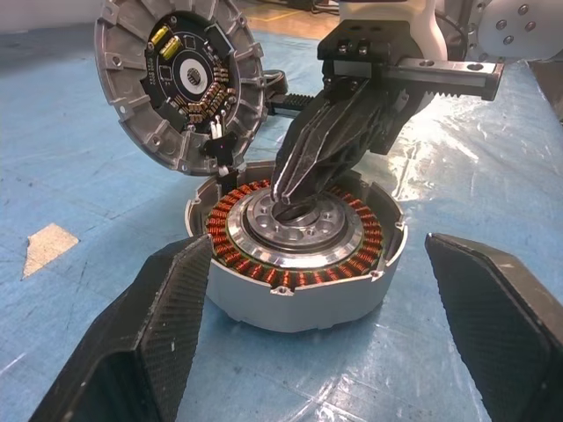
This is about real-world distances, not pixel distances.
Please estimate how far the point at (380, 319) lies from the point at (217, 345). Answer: About 7 cm, straight-line.
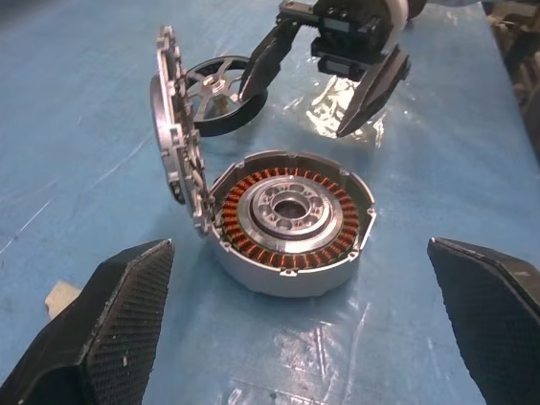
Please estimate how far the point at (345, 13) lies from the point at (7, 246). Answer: About 26 cm, straight-line.
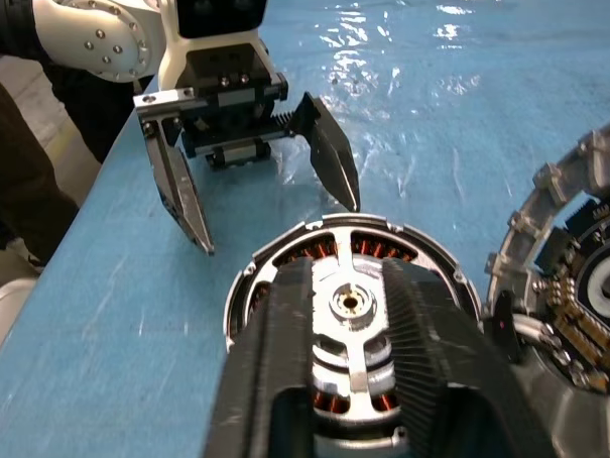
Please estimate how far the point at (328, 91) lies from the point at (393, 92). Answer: About 5 cm, straight-line.
